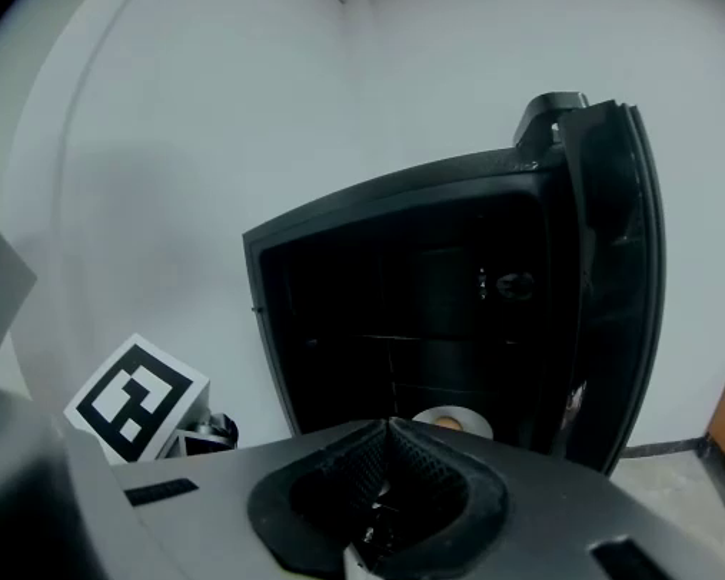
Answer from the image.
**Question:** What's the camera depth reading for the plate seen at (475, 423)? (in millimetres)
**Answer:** 320

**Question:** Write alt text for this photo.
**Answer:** A gripper's-eye view of an open, dark box-shaped appliance against a pale wall, with a black-and-white marker at the left.

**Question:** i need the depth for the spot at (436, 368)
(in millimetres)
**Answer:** 490

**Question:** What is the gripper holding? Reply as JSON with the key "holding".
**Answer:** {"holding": null}

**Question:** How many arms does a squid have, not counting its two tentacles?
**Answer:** Eight arms

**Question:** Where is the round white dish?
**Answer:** It is inside the open black appliance, near the bottom.

